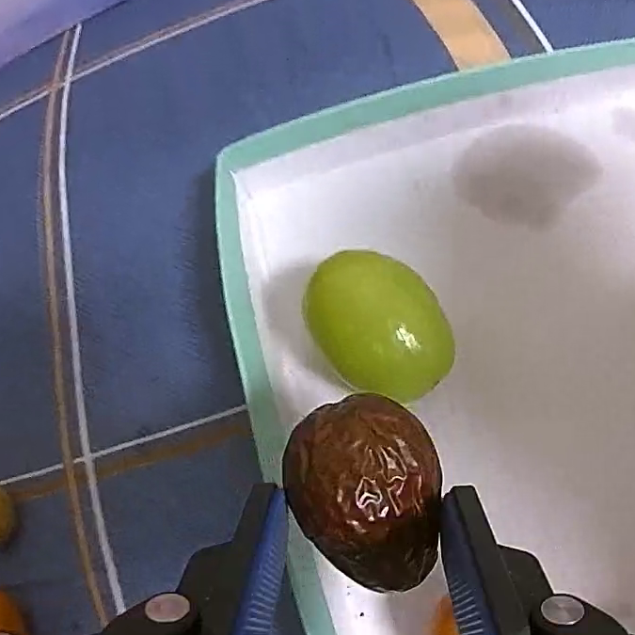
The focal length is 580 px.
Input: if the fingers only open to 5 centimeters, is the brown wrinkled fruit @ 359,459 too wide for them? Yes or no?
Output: No.
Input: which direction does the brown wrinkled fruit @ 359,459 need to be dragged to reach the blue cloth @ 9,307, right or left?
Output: Left.
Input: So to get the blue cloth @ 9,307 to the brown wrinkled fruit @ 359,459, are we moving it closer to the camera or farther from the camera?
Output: Closer.
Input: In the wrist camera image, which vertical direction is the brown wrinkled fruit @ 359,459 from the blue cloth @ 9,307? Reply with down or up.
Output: Down.
